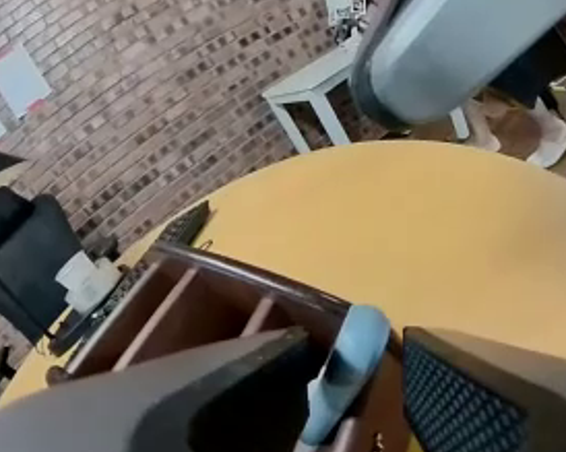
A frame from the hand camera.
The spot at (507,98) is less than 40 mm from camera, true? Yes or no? no
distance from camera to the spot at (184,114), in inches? 60.6 in
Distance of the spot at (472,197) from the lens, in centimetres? 23.8 cm
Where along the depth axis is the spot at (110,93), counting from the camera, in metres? 1.381 m
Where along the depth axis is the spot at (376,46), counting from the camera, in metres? 0.067 m
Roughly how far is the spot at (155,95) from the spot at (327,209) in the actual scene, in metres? 1.433 m
